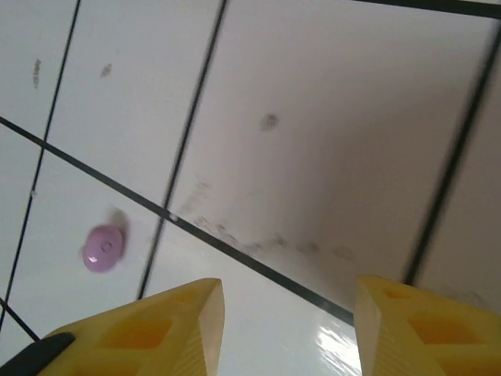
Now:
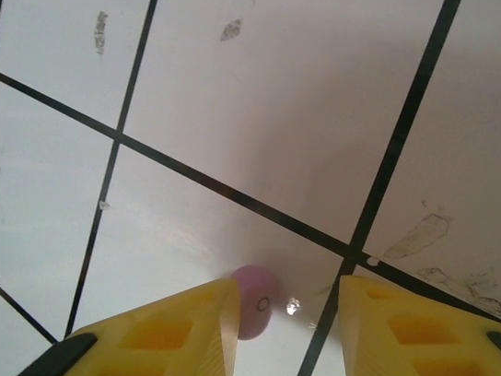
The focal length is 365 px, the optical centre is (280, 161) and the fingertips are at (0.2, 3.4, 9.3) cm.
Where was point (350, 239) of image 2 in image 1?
[162, 203]
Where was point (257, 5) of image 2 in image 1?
[119, 55]
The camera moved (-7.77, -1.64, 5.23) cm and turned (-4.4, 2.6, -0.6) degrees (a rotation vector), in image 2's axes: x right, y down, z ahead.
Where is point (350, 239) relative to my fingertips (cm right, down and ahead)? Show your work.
In image 1: (162, 203)
Lens distortion: small
Without the rotation = (162, 203) rotated by (4.4, -2.6, 0.6) degrees = (144, 174)
Parallax in x = 144 - 350 = -206 px
Pixels from centre = 144 - 280 = -136 px
Depth = (focal length * move right - pixels from centre * move ahead) / parallax = (365 * (-7.77) - (-136) * 5.23) / (-206) = (-2836.05 - (-711.28)) / (-206) = -2124.77 / (-206) = 10.3 cm
Right of the camera = (x - centre x) * depth / focal length = (350 - 280) * 10.3 / 365 = 2.0 cm
Down from the camera = (y - centre y) * depth / focal length = (239 - 161) * 10.3 / 365 = 2.2 cm
From the fingertips = (right, down, depth) - fingertips = (2.0, 2.2, 10.3) - (0.2, 3.4, 9.3) = (1.8, -1.2, 1.0) cm
Between the fingers? maybe
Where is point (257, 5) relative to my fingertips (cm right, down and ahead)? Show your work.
In image 1: (119, 55)
Lens distortion: small
Without the rotation = (119, 55) rotated by (4.4, -2.6, 0.6) degrees = (96, 19)
Parallax in x = 96 - 257 = -161 px
Pixels from centre = 96 - 280 = -184 px
Depth = (focal length * move right - pixels from centre * move ahead) / parallax = (365 * (-7.77) - (-184) * 5.23) / (-161) = (-2836.05 - (-962.32)) / (-161) = -1873.73 / (-161) = 11.6 cm
Right of the camera = (x - centre x) * depth / focal length = (257 - 280) * 11.6 / 365 = -0.7 cm
Down from the camera = (y - centre y) * depth / focal length = (5 - 161) * 11.6 / 365 = -5.0 cm
From the fingertips = (right, down, depth) - fingertips = (-0.7, -5.0, 11.6) - (0.2, 3.4, 9.3) = (-0.9, -8.4, 2.3) cm
Between the fingers? no
